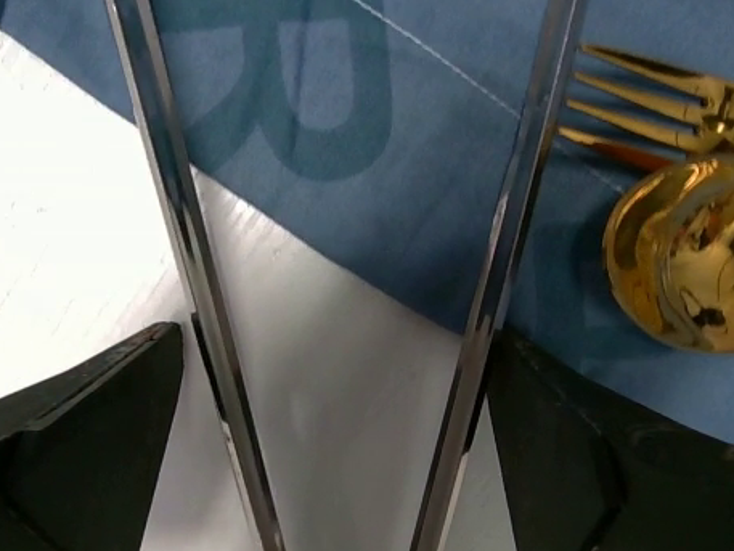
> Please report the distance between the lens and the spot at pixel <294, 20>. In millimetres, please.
Around 137 millimetres.
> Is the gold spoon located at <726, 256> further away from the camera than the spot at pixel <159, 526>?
Nope
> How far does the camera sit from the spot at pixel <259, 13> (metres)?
That's 0.136 metres.
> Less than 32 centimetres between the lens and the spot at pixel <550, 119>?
Yep
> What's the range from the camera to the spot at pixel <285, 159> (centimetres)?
14.2 centimetres or so.
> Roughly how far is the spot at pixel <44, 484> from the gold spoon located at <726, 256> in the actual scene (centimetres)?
Straight line: 12.3 centimetres.
